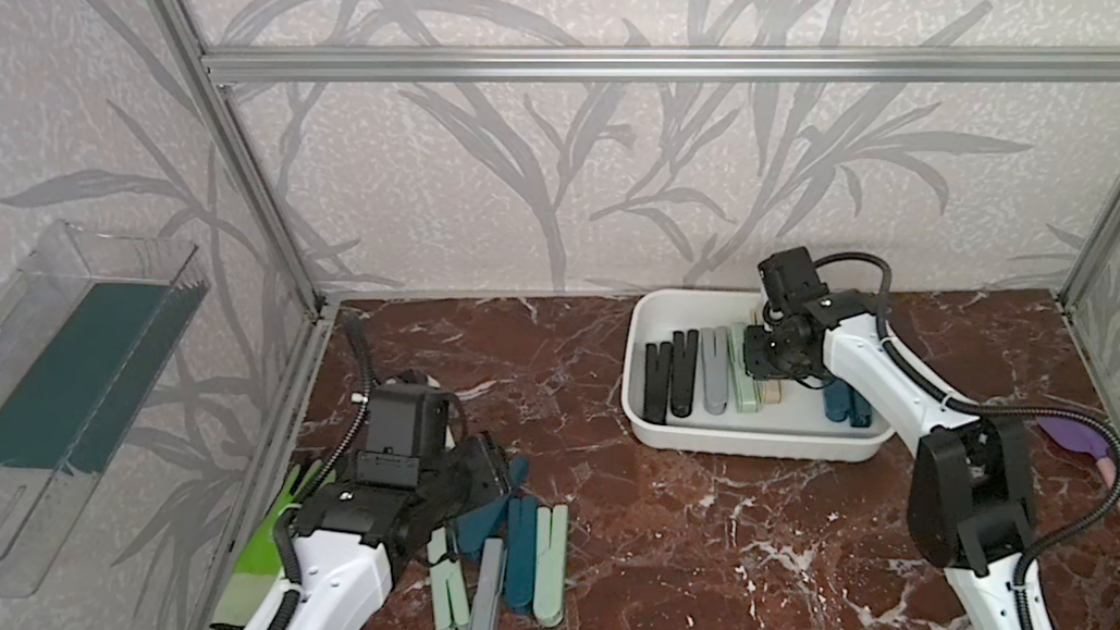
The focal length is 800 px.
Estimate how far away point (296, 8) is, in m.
0.93
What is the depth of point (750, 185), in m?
1.13
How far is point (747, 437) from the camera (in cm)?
99.9
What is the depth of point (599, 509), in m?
1.00
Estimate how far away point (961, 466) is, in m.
0.66
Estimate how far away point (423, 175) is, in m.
1.11
